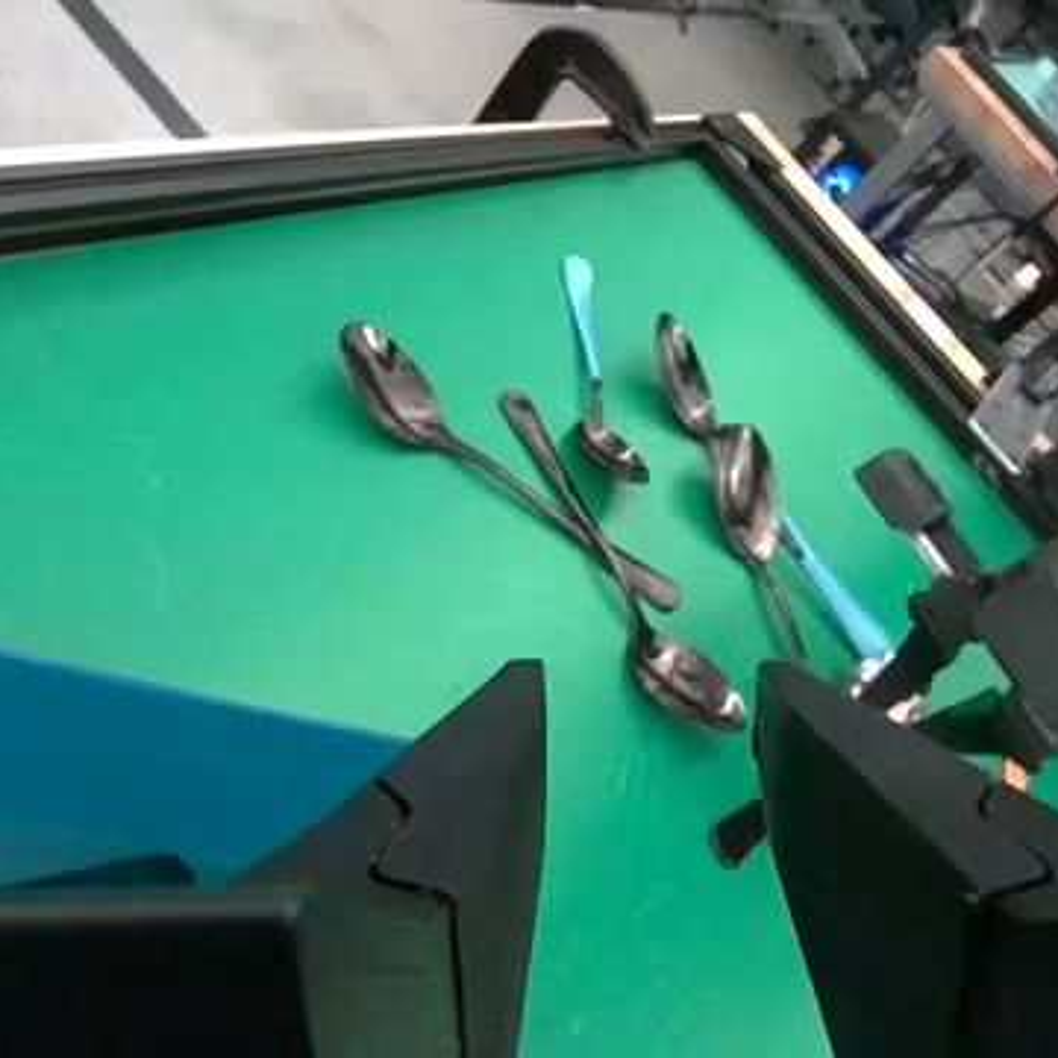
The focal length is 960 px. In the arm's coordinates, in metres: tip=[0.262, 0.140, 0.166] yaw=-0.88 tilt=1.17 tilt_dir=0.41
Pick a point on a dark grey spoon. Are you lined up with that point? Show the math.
Dark grey spoon: at (742, 456)
Going straight down, the gripper lands at: (192, 1042)
Error right in the picture: about 0.179 m
Error up in the picture: about 0.273 m
Picture right, in the arm's axes = (cos(yaw), sin(yaw)) = (cos(-0.88), sin(-0.88)) = (0.637, -0.771)
Picture up, in the arm's axes = (-sin(yaw), cos(yaw)) = (0.771, 0.637)
Move = error right * picture right + error up * picture up = 0.179 * (0.637, -0.771) + 0.273 * (0.771, 0.637) = (0.325, 0.036) m
New position = tip + move = (0.262, 0.140) + (0.325, 0.036) = (0.587, 0.176) m
Distance to move = sqrt(0.325^2 + 0.036^2) = 0.327 m
Lined up (within 0.02 m)? 0.327 >= 0.02, so no
